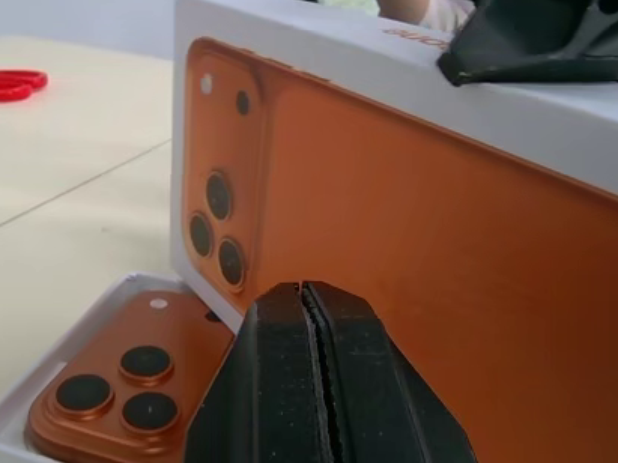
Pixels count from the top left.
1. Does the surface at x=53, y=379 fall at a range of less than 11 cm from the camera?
No.
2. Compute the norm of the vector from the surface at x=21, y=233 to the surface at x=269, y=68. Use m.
0.183
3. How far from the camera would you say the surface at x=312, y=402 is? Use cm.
6.2
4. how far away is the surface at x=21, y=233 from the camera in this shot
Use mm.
266
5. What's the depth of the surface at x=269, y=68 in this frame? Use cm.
13.9
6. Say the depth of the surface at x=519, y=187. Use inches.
3.7
